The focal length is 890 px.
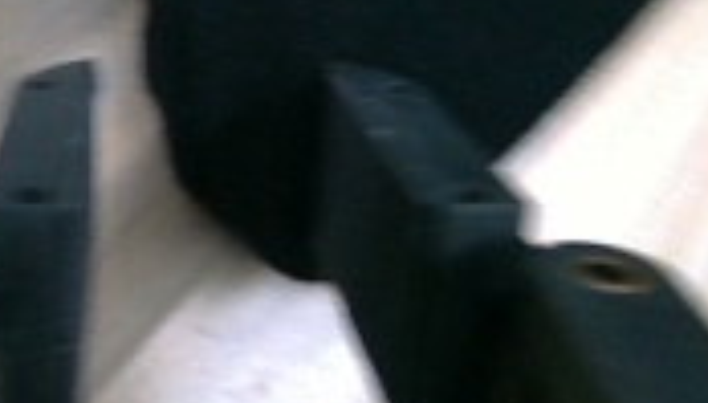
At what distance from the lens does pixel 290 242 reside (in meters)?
0.125

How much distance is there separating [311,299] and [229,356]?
0.050ft

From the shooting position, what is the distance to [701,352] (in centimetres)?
7.0

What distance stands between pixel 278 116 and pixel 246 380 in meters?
0.039

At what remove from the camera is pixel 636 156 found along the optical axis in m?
0.171

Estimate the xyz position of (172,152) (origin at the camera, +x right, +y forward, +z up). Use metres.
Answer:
(-0.026, 0.123, 0.007)

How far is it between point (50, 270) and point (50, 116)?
0.070 feet

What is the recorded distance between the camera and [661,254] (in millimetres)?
169

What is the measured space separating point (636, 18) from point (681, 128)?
2.3 cm

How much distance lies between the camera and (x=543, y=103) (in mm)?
152

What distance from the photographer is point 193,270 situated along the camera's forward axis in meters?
0.128

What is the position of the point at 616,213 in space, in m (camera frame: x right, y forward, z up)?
(0.043, 0.166, -0.002)

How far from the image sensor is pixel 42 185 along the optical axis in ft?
0.249

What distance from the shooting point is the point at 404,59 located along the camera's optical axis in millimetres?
133

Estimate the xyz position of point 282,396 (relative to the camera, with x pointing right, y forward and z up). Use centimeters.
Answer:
(-1.1, 13.1, -2.8)

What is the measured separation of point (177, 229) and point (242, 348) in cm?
1.9

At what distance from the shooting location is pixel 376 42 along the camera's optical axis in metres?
0.130
